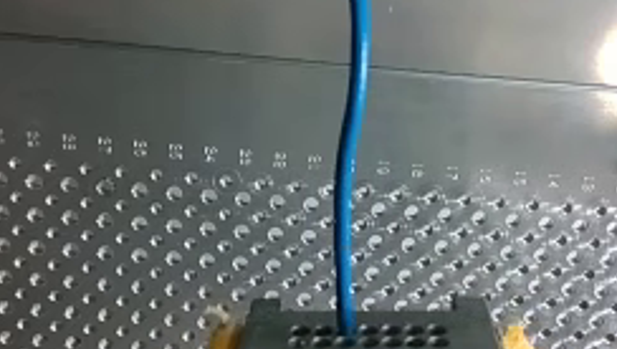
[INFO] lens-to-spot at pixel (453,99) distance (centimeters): 43
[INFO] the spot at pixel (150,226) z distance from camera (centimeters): 46
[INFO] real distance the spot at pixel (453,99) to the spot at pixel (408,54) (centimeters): 4
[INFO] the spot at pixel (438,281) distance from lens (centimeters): 45
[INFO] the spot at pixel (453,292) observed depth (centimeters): 45
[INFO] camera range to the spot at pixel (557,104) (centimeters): 43
